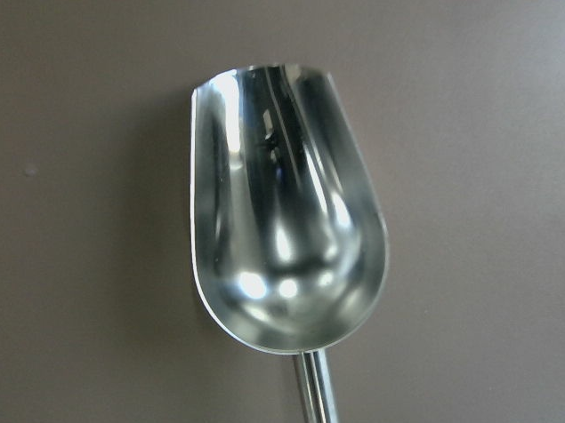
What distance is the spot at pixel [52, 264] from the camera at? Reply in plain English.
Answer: Along the camera's viewing axis, the spot at pixel [52, 264] is 259 millimetres out.
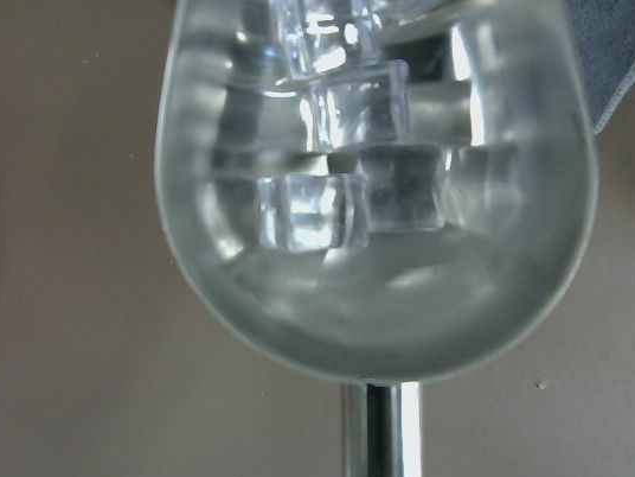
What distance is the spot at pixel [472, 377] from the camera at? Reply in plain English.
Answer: Along the camera's viewing axis, the spot at pixel [472, 377] is 378 millimetres out.
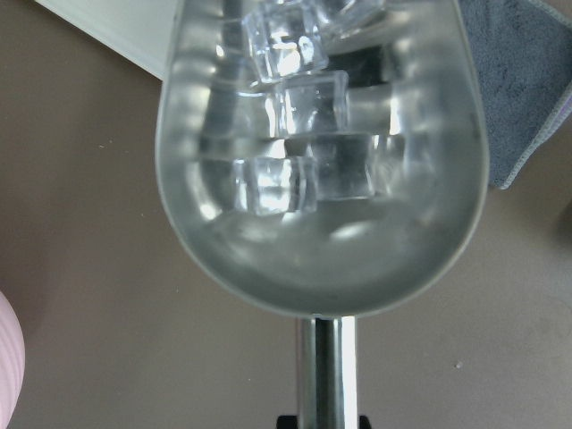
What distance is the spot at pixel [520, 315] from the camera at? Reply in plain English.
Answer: Along the camera's viewing axis, the spot at pixel [520, 315] is 372 millimetres out.
